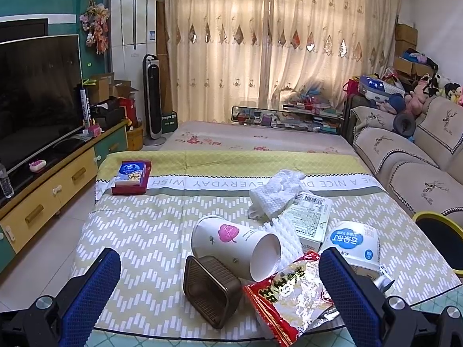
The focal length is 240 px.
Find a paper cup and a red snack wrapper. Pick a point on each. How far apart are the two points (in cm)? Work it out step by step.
Paper cup: at (250, 251), depth ≈ 23.2 cm
Red snack wrapper: at (291, 297), depth ≈ 21.2 cm
Offset across the image ≈ 6.0 cm
Depth offset = 23.2 - 21.2 = 2.0 cm
Distance = √(offset across the image² + depth offset²) = √(6.0² + 2.0²) = 6.3 cm
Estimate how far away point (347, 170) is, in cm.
53.6
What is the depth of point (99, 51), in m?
2.032
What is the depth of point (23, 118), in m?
1.261
